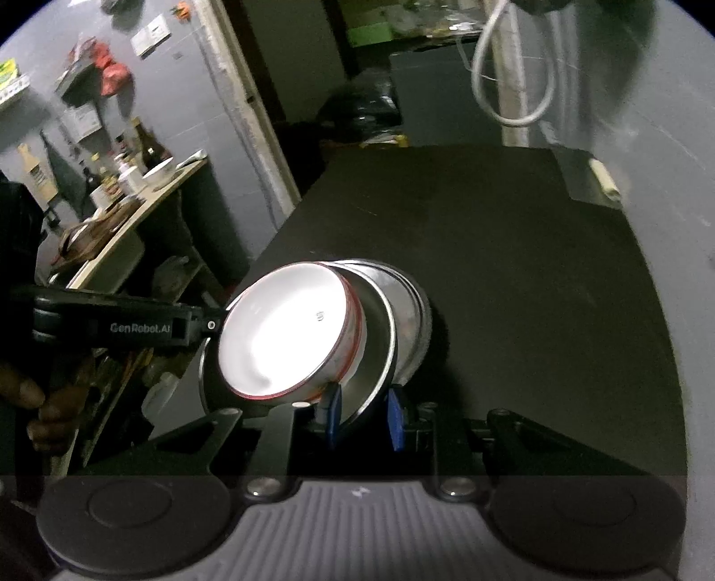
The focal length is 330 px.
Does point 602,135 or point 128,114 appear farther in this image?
point 128,114

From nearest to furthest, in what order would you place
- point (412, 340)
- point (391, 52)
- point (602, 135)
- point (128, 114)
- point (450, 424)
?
point (450, 424) → point (412, 340) → point (602, 135) → point (128, 114) → point (391, 52)

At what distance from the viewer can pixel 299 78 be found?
1.612m

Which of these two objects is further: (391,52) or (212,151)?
(391,52)

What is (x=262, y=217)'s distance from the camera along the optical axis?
3.657ft

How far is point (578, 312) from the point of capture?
0.261 metres

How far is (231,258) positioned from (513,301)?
1282 millimetres

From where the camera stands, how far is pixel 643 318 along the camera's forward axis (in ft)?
0.767

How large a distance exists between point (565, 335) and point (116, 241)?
3.198 ft

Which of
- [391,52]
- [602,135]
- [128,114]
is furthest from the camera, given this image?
[391,52]

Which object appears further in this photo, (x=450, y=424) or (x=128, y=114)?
(x=128, y=114)

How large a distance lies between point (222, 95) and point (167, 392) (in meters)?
0.969

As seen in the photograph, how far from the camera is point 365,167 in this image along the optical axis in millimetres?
547

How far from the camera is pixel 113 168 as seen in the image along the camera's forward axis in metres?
0.955

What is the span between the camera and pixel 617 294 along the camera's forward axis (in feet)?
0.852

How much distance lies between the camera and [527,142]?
26.72 inches

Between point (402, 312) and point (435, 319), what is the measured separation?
4.8 cm

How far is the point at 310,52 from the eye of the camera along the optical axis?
1497 millimetres

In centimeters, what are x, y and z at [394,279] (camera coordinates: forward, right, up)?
(29.1, 2.5, 2.6)

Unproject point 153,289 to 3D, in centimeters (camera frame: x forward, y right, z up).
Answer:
(108.8, -81.3, 7.7)

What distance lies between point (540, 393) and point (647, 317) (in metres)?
0.147

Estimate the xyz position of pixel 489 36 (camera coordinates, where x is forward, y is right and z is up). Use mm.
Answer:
(429, 229, 505)

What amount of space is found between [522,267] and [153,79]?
1.185 m
